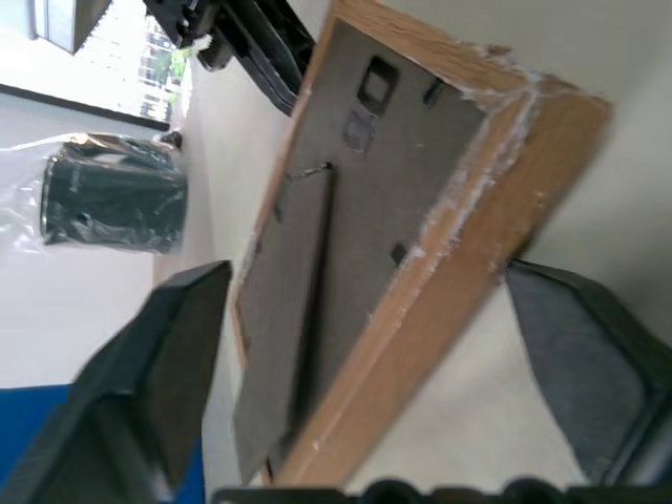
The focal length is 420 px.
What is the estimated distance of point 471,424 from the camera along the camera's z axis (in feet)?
0.34

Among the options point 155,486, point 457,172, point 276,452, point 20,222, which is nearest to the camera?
point 155,486

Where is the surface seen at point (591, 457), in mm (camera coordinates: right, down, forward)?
(43, 35, 70)

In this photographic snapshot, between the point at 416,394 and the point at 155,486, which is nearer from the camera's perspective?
the point at 155,486

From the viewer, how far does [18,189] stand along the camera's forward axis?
39.5 cm

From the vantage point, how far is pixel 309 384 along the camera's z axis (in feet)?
0.46

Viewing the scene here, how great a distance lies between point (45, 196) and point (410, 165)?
41.3cm

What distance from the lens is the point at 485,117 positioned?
0.09 m

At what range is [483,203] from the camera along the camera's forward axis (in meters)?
0.09

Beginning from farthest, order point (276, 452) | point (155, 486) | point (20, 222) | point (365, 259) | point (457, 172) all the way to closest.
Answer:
point (20, 222) > point (276, 452) > point (365, 259) > point (457, 172) > point (155, 486)

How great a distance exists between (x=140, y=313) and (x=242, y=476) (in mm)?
115

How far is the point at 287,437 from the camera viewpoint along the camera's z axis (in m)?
0.15

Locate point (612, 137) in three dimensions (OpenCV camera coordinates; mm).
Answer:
(56, -24, 83)

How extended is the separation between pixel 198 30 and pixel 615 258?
179 millimetres

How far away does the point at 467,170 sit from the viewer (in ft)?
0.29

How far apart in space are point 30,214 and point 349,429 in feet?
1.34

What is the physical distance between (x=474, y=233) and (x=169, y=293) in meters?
0.07

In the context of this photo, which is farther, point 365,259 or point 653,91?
point 365,259

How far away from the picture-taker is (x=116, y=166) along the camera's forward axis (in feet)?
1.48

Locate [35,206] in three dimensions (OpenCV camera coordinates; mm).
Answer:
(-287, -45, 391)

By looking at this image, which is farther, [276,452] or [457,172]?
[276,452]

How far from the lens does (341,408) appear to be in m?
0.12
